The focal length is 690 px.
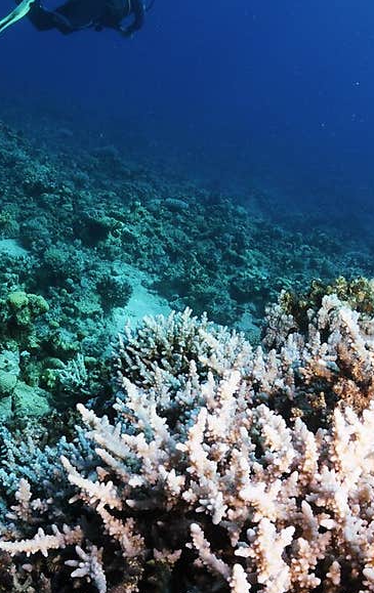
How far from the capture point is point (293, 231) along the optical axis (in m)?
18.2

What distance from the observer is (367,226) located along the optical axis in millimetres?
22800

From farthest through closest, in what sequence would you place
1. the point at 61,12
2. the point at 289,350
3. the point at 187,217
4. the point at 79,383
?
the point at 61,12, the point at 187,217, the point at 79,383, the point at 289,350

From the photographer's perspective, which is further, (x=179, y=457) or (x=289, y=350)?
(x=289, y=350)

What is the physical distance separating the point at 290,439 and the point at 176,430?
27.4 inches

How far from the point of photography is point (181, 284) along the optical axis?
34.2 ft

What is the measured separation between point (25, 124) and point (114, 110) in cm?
1472

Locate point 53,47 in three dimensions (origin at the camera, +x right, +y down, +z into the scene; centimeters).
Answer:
(-1361, -2459, 7461)

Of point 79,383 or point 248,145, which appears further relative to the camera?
point 248,145

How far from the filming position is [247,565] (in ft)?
8.95

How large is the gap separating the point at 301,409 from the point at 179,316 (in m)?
1.73

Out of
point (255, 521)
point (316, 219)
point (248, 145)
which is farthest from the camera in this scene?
point (248, 145)

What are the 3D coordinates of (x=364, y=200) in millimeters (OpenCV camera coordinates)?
(7095, -3677, 28940)

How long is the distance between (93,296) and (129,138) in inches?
855

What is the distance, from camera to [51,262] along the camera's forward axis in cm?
860

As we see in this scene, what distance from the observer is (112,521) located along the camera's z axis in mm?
3066

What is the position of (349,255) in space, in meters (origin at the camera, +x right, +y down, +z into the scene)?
(3.76, -0.86, 16.43)

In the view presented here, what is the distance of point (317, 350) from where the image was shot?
14.4 ft

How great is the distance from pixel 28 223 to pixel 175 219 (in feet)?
12.6

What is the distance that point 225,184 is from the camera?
2439 centimetres

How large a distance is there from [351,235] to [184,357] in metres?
16.4

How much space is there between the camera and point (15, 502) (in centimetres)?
367

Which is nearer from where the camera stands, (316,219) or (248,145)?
(316,219)
